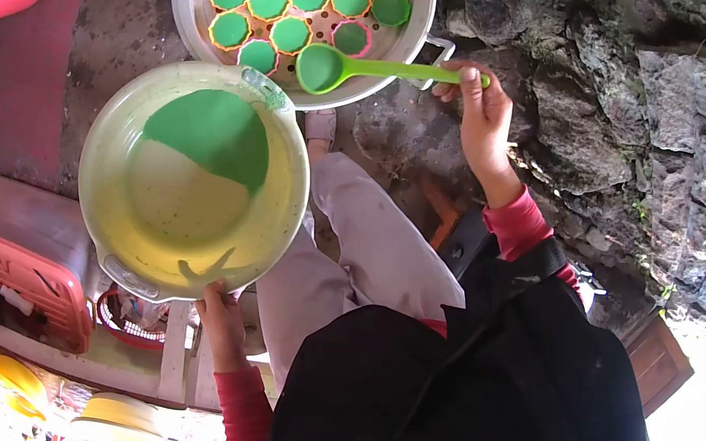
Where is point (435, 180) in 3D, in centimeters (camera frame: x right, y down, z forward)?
(30.6, -14.8, 116.2)

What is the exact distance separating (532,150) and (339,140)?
617mm

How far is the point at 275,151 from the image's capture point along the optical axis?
1.538 ft

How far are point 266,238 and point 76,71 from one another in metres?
0.917

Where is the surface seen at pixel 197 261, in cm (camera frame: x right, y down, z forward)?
(-22.9, 6.2, 43.8)

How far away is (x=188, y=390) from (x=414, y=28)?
1.098 m

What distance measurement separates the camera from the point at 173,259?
417mm

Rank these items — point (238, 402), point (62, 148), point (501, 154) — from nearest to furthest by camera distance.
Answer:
1. point (501, 154)
2. point (238, 402)
3. point (62, 148)

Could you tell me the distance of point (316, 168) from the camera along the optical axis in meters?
0.946

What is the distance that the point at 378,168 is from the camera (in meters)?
1.151

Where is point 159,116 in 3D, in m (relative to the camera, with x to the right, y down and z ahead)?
(-0.288, -0.159, 0.404)

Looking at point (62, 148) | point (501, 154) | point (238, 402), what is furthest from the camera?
point (62, 148)

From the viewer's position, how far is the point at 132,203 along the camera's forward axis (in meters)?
0.406

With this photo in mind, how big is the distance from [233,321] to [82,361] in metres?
0.571

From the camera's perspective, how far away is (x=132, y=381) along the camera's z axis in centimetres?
59.1

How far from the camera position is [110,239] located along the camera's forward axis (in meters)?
0.317

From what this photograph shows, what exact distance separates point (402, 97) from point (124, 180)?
2.869 feet

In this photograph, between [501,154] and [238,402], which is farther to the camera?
[238,402]

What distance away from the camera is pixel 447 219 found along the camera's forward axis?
3.216ft

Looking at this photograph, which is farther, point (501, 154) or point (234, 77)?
point (234, 77)

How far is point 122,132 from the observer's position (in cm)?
35.0

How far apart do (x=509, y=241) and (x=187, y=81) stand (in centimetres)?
45.6
